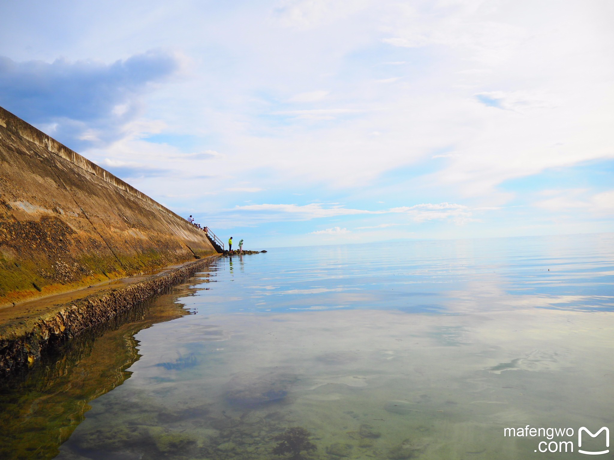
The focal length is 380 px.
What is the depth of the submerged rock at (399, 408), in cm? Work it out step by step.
Opposite edges: (385, 405), (418, 410)
Real span ≈ 26.5 cm
Span in the image = √((418 - 385)² + (410 - 405)²) = 33 px
Distance = focal length × real span / span in the image = 380 × 26.5 / 33 = 305.2 cm
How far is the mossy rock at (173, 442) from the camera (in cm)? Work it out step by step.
Opposite edges: (151, 432), (195, 442)
Real span ≈ 29.7 cm
Span in the image = √((195 - 151)² + (442 - 432)²) = 45 px
Distance = focal length × real span / span in the image = 380 × 29.7 / 45 = 250.8 cm
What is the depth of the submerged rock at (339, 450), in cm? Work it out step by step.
Opposite edges: (326, 448), (350, 452)
Real span ≈ 14.9 cm
Span in the image = √((350 - 326)² + (452 - 448)²) = 24 px
Distance = focal length × real span / span in the image = 380 × 14.9 / 24 = 235.9 cm
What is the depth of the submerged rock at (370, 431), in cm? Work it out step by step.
Opposite edges: (358, 432), (380, 434)
Real span ≈ 15.3 cm
Span in the image = √((380 - 358)² + (434 - 432)²) = 22 px
Distance = focal length × real span / span in the image = 380 × 15.3 / 22 = 264.3 cm
